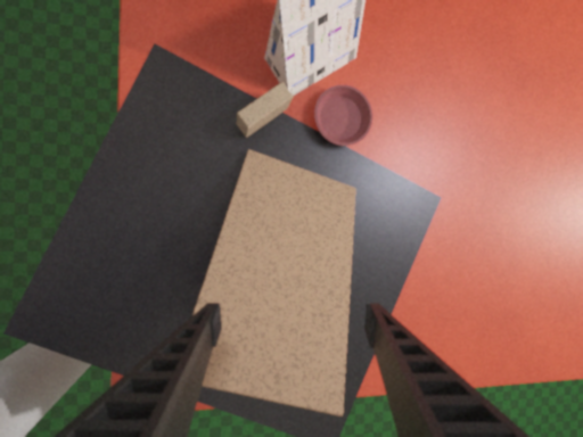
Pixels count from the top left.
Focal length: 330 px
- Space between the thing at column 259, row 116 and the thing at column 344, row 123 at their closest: 2.8 cm
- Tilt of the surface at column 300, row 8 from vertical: 25 degrees
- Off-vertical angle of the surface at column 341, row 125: 90 degrees
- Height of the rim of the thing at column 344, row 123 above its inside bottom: 1.0 cm
